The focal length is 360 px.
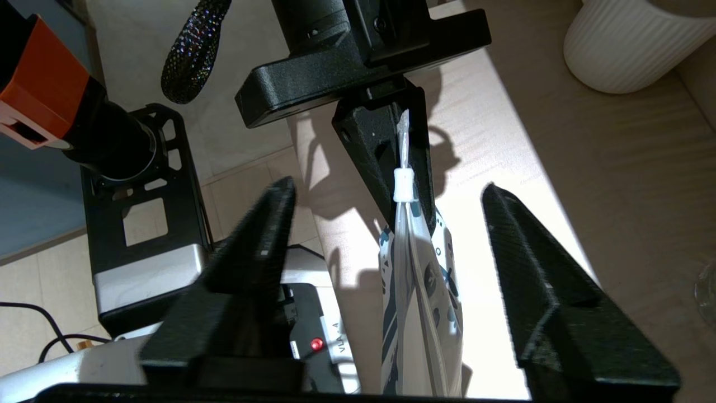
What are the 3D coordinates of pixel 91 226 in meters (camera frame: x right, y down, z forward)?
(-0.369, 0.035, 0.486)

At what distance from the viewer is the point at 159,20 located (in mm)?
1481

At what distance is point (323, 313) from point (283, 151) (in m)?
0.622

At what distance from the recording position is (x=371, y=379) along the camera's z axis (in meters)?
0.292

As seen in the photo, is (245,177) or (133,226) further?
(245,177)

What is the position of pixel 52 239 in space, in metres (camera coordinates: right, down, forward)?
(-1.043, 0.130, 1.202)

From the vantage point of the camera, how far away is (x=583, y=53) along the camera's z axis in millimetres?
319

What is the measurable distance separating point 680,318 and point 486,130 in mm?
212

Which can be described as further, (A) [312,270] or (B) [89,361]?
(A) [312,270]

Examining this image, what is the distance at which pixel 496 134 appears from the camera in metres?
0.331

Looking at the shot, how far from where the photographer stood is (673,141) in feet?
1.036

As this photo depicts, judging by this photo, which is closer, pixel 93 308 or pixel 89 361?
pixel 89 361

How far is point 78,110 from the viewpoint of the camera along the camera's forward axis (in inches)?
14.85

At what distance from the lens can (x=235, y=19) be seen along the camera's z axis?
1.433 m

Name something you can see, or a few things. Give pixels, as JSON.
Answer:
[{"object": "white plastic slider", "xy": [404, 185]}]

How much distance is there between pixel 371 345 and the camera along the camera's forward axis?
0.297 m

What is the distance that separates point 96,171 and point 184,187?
108mm

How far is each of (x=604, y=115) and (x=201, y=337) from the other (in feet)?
1.239
